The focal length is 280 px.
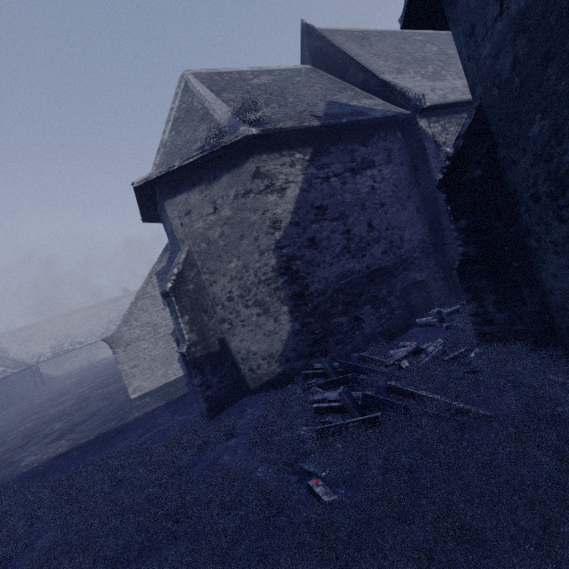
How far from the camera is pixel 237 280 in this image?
8.64 metres

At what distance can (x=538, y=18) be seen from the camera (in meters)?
3.36

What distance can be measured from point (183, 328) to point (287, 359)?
10.6 ft

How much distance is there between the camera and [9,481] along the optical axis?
9.29 metres

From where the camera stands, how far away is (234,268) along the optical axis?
8609 mm

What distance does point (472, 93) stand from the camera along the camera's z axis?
5.31 metres

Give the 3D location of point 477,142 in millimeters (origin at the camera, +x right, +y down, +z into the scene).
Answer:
(3621, -2656, 5328)

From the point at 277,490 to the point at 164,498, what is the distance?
1997 mm

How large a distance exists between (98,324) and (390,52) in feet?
169

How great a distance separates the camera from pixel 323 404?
5980 millimetres

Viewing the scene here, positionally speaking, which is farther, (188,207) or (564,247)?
(188,207)

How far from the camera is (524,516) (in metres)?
2.68

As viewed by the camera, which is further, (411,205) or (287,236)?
(411,205)

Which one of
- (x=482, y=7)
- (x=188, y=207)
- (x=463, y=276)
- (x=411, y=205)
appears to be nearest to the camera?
(x=482, y=7)

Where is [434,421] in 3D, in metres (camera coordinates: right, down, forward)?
(2.28, 2.09, 4.34)

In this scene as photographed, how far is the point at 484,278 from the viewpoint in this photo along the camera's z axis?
590cm

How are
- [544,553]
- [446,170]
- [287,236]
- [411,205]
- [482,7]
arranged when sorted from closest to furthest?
[544,553], [482,7], [446,170], [287,236], [411,205]

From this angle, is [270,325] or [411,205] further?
[411,205]

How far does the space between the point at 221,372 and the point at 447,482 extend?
6710 millimetres

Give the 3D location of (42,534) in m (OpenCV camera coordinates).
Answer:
(-5.01, 5.17, 5.88)

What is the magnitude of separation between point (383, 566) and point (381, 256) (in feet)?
25.9

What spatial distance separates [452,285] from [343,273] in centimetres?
493

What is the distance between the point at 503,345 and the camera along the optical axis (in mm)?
5816
